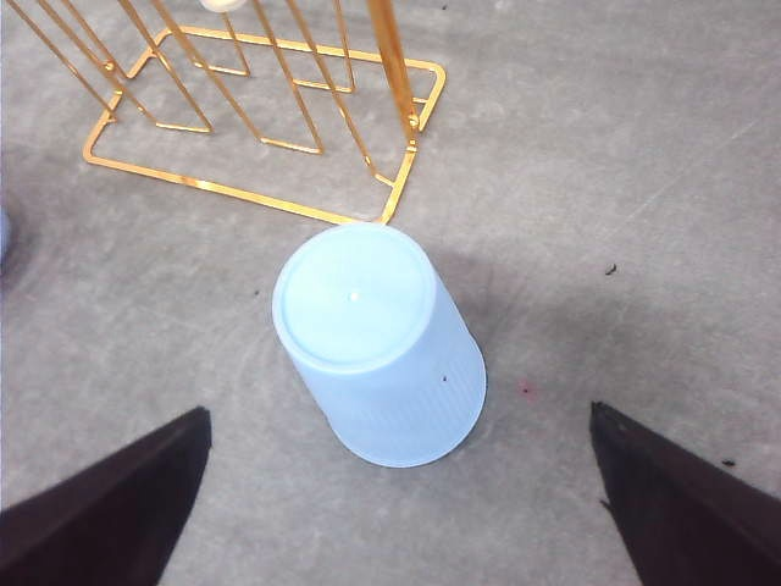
Measured across, the blue cup at (375, 336) comes to 6 cm.
